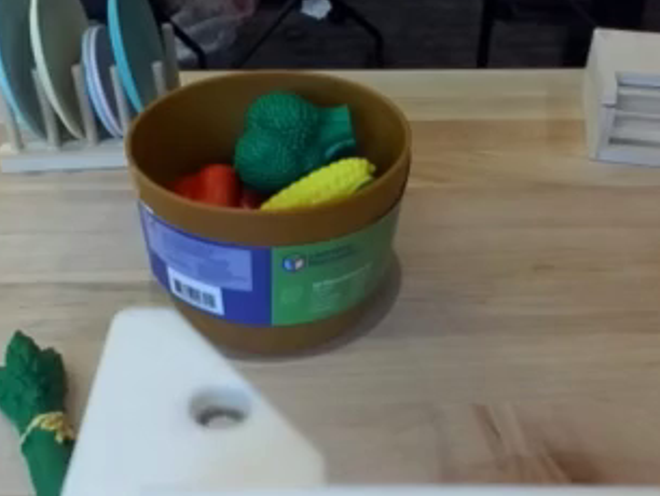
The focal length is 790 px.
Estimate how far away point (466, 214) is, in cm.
49.7
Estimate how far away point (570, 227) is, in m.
0.49
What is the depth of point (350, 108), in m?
0.43
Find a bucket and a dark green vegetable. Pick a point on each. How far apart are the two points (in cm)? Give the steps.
Bucket: pixel (270, 259), depth ≈ 34.8 cm
Dark green vegetable: pixel (33, 412), depth ≈ 34.4 cm
Difference across the image ≈ 12.3 cm
Depth difference = 34.8 - 34.4 = 0.4 cm
Distance = √(difference across the image² + depth difference²) = √(12.3² + 0.4²) = 12.3 cm
